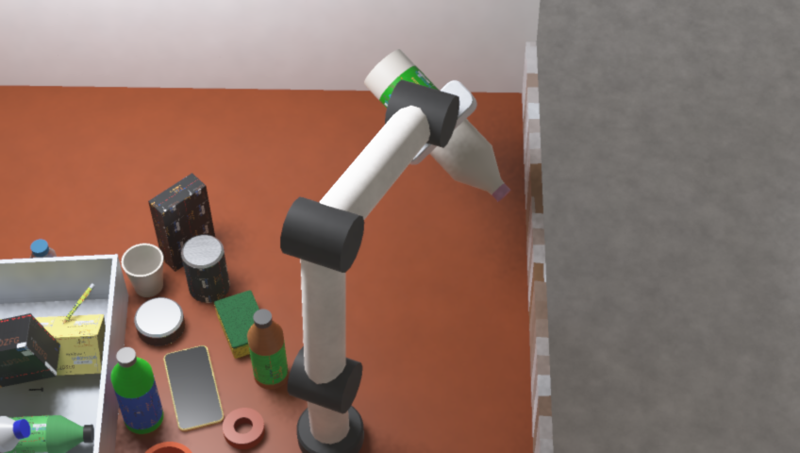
Find the depth of the can at (206, 268). I need it in feet. 8.0 feet
Guess how far the cup at (144, 269) is from the lens. I need it in feet. 8.4 feet
does the spot at (447, 49) sit closer to the lens than the spot at (320, 446) does no
How much distance lies between the spot at (320, 446) and the can at (206, 268), point to point? I need it in feet. 1.2 feet
I'd like the distance from the camera to the sponge at (237, 320). I need it in feet. 8.1 feet
Checking: how far is the sponge at (237, 320) from the cup at (144, 269)? I need it in feet. 0.7 feet
